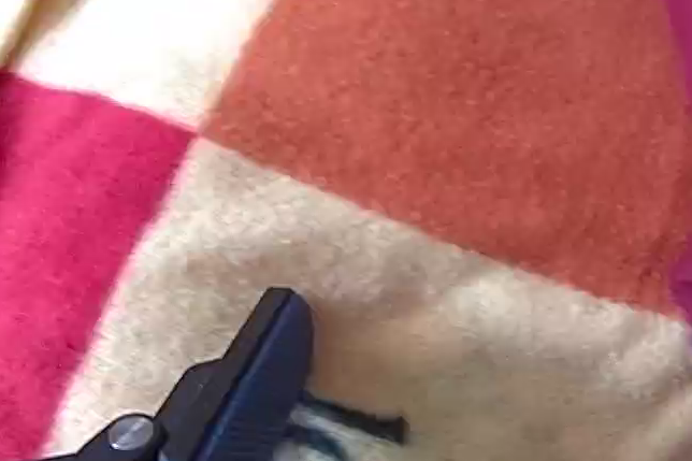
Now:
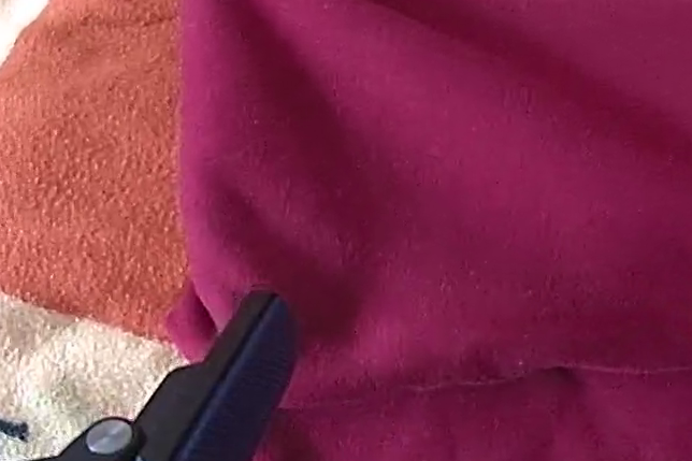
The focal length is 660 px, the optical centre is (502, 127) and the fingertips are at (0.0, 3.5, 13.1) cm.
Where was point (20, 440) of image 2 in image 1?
[395, 441]
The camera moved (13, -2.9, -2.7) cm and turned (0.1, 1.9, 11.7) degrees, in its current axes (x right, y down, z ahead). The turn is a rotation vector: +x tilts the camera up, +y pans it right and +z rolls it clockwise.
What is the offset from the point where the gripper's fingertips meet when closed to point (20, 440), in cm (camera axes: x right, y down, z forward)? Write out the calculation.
Same point in image 1: (395, 441)
Lens distortion: too large to triangulate
Estimated depth ~ 13.7 cm
Right of the camera ~ -13.9 cm
Down from the camera ~ 9.0 cm
Offset = (right, down, depth) - fingertips = (-13.9, 9.0, 13.7) - (0.0, 3.5, 13.1) = (-13.9, 5.5, 0.6) cm
Between the fingers? no
